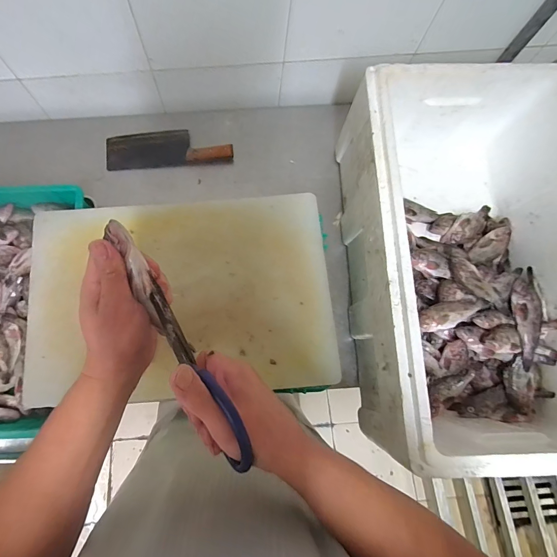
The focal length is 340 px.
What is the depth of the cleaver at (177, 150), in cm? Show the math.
Edge pixels: (106, 155), (232, 144)
True size ≈ 31.9 cm
Apparent size = √((232 - 106)² + (155 - 144)²) = 126 px
Distance = focal length × true size / apparent size = 340 × 31.9 / 126 = 86.1 cm
